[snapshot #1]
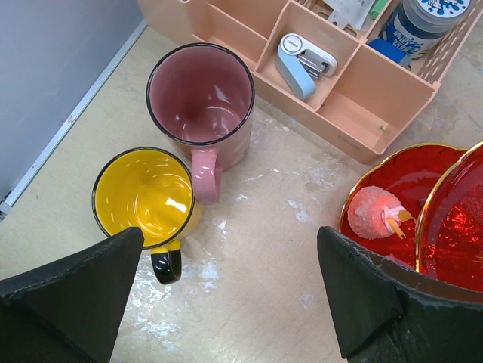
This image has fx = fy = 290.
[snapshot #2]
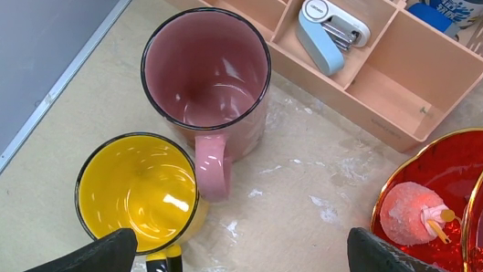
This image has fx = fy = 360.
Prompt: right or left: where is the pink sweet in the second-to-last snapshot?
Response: Right.

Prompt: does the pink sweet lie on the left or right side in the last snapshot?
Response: Right.

